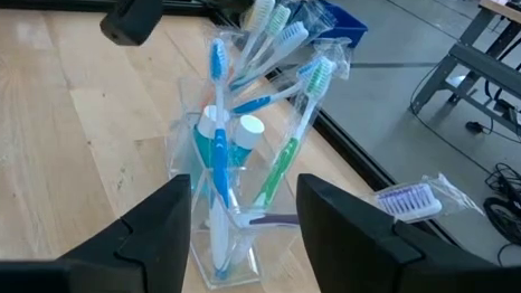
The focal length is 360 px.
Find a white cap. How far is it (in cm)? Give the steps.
Location: (249, 129)
Edge pixels: (242, 148), (255, 117)
Size in pixels = sqrt((255 - 242)^2 + (148 - 117)^2) = 34 px
True size ≈ 2.9 cm
Depth = focal length * true size / size in pixels = 360 * 2.9 / 34 = 30.7 cm
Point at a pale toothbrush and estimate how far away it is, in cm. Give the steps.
Location: (320, 79)
Edge pixels: (263, 206), (328, 61)
Size in pixels = sqrt((328 - 263)^2 + (206 - 61)^2) = 159 px
True size ≈ 12.2 cm
Depth = focal length * true size / size in pixels = 360 * 12.2 / 159 = 27.6 cm
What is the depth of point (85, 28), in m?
0.55
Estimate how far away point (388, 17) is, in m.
4.10
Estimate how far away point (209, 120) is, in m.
0.30
